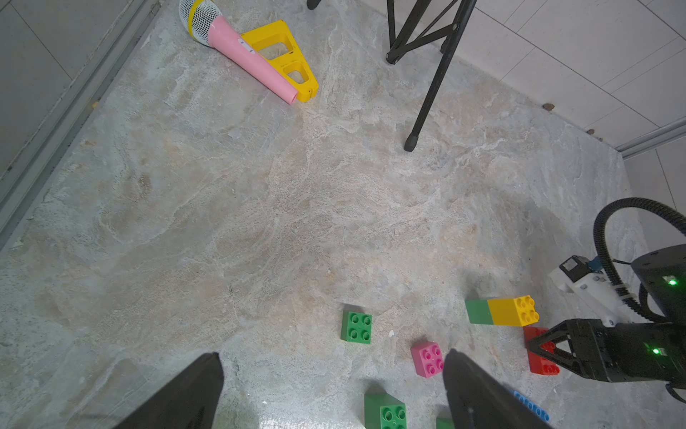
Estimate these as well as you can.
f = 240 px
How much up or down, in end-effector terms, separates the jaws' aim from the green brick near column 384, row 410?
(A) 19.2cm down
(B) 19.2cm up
A
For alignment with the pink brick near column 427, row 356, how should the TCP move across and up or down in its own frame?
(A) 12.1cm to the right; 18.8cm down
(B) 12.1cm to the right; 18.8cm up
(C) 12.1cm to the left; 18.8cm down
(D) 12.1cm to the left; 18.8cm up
A
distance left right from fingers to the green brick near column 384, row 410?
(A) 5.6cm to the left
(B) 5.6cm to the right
B
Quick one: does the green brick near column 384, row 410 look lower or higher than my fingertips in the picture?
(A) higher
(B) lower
B
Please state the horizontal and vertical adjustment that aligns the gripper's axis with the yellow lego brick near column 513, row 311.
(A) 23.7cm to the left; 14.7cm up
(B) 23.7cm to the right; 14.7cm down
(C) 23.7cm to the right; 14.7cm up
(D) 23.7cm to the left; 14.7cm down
B
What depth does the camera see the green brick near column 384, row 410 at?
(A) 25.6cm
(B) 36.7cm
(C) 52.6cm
A
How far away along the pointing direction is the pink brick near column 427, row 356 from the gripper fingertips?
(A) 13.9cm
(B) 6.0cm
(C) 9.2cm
A
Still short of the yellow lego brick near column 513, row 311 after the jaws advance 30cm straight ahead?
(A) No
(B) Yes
A
